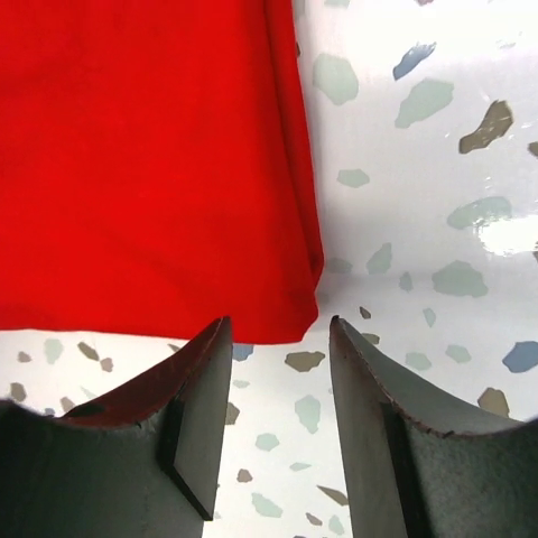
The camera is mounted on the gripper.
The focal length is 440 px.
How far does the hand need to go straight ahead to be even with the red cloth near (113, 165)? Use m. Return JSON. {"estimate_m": 0.071}
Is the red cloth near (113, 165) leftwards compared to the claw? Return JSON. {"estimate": true}
